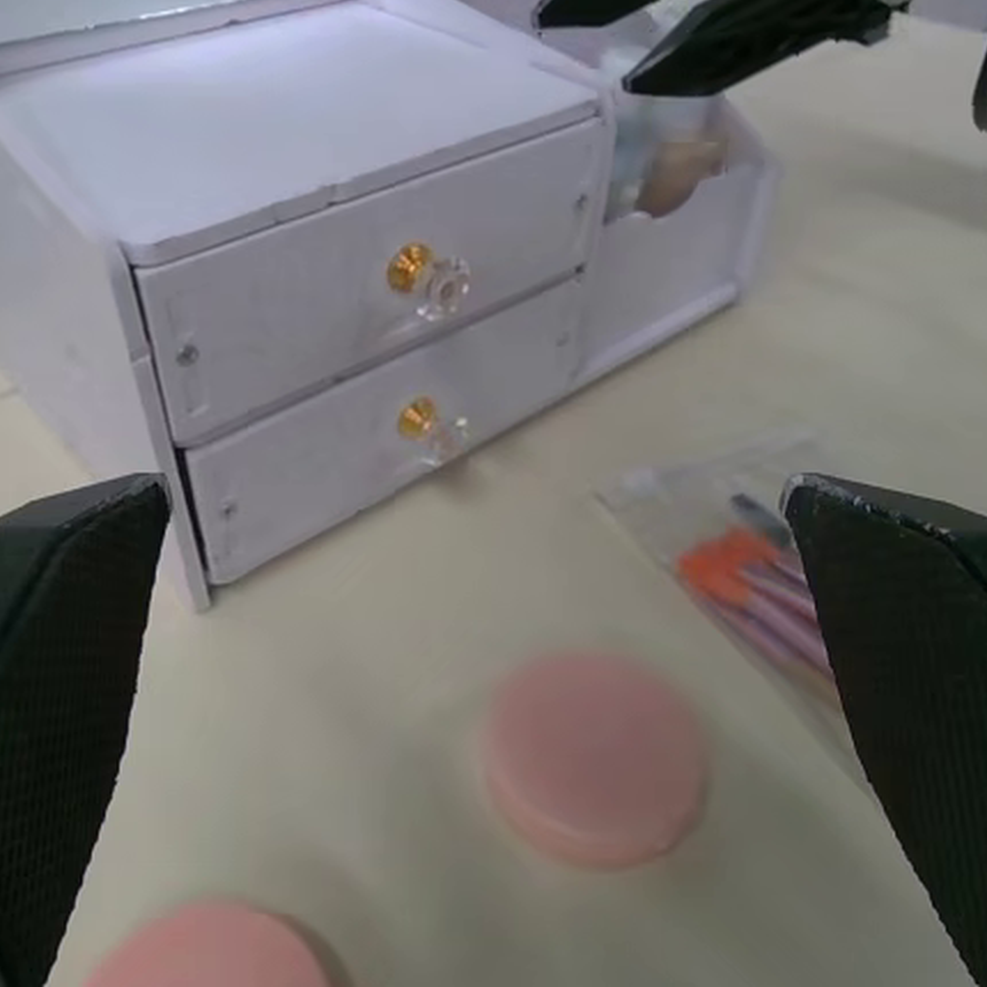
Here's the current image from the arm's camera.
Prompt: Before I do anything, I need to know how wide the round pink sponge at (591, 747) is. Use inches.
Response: 2.1

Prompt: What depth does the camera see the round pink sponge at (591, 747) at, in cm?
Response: 22.1

